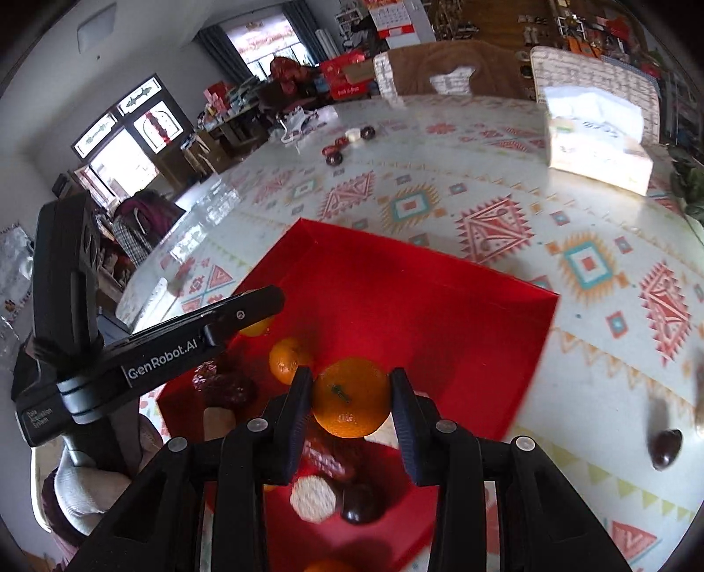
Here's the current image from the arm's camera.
Query: distance from the point at [441, 170] to the point at [193, 298]? (Unit: mm)
Result: Around 366 mm
Query: Estimate how far from the lens the point at [441, 170] is. (Unit: mm)
Result: Around 285 mm
Query: How much further away from here is the point at [171, 177] than the point at [304, 500]? (Unit: mm)
Result: Around 3536 mm
